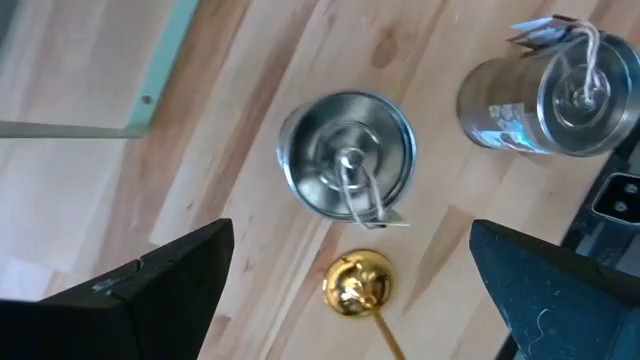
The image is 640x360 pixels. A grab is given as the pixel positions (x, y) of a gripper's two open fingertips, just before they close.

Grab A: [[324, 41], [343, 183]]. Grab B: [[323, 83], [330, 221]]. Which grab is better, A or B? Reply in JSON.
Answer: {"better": "B", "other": "finger_hits_object"}

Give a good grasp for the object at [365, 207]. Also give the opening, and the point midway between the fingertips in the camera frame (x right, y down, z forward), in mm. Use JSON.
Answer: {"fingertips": [[312, 216], [370, 87]], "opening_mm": 90, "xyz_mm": [12, -19, 208]}

